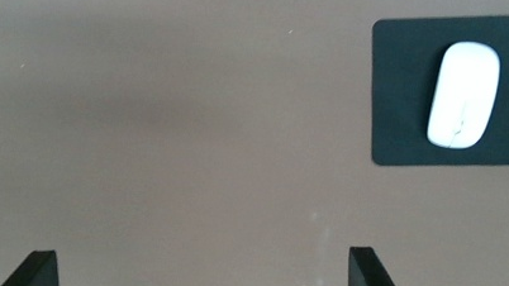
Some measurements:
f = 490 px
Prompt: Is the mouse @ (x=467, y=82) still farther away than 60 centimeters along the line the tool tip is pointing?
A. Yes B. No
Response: B. No

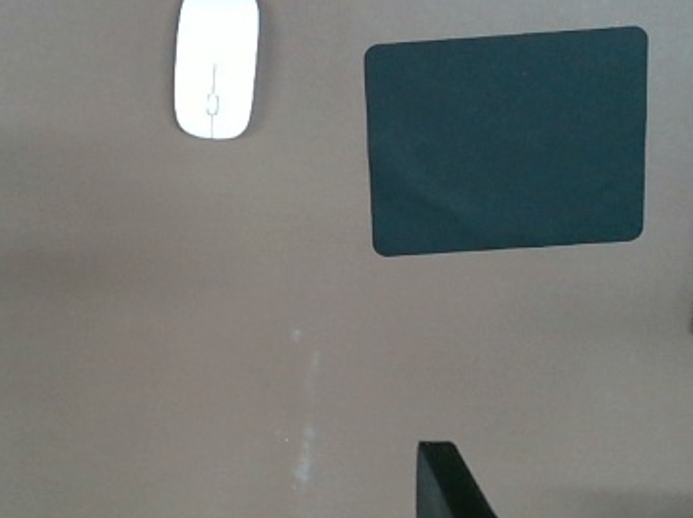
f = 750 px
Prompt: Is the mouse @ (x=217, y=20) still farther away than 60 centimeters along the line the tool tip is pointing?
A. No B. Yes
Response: A. No

